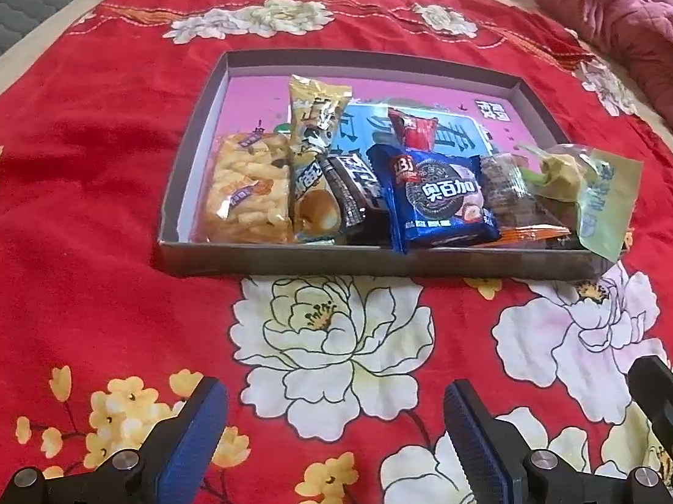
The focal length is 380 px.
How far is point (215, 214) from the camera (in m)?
0.189
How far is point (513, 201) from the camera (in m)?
0.214
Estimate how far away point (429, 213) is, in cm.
18.7
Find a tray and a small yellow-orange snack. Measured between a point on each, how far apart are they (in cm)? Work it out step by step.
Tray: pixel (223, 107), depth ≈ 28.4 cm
Small yellow-orange snack: pixel (247, 204), depth ≈ 19.4 cm
Difference across the image ≈ 11.8 cm
Depth difference = 28.4 - 19.4 = 9.0 cm
Straight-line distance = sqrt(difference across the image^2 + depth difference^2) = sqrt(11.8^2 + 9.0^2) = 14.8 cm
